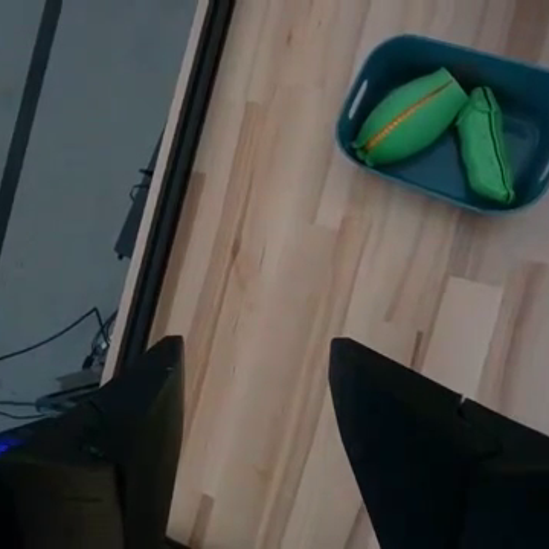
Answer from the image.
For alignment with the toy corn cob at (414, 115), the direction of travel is right.
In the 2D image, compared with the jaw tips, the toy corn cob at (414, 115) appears higher.
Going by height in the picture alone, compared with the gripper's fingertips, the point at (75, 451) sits lower.
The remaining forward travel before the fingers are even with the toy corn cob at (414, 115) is 31 cm.
